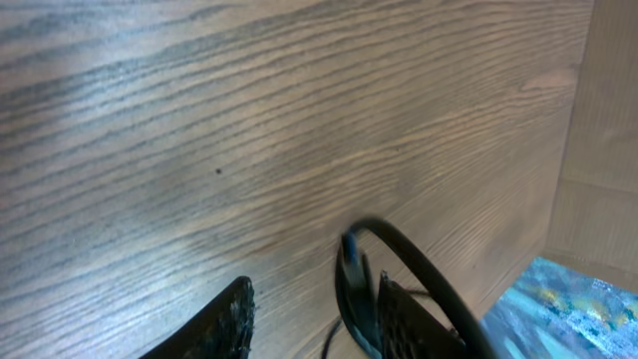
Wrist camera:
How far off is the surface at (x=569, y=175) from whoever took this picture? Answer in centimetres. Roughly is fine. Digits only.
68
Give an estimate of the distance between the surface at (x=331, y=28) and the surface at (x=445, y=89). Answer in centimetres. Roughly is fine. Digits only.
17
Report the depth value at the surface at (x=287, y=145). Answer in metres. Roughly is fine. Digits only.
0.24
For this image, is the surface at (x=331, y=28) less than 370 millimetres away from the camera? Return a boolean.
True
